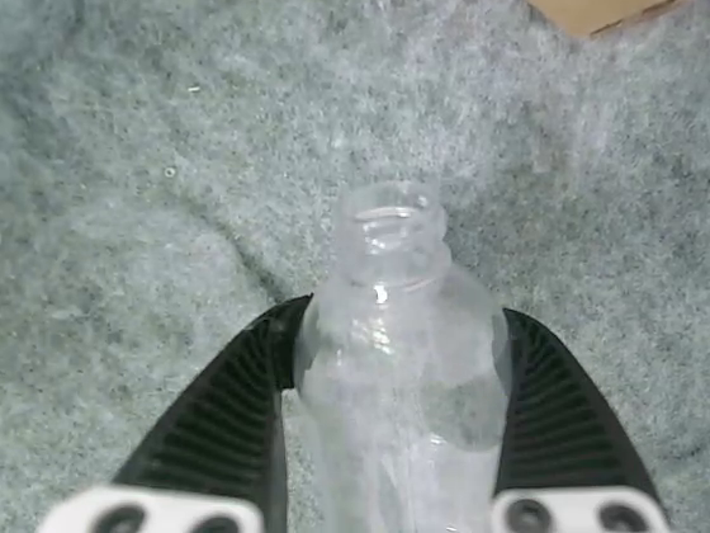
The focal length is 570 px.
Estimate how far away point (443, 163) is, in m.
0.16
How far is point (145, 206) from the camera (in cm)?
16.2
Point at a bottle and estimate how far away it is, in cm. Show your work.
Location: (401, 371)
Edges: (296, 357), (509, 357)
Size in the image = 509 - 296 = 213 px
Real size ≈ 4.4 cm
Depth = focal length * real size / size in the image = 570 * 4.4 / 213 = 11.8 cm
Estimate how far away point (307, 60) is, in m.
0.16
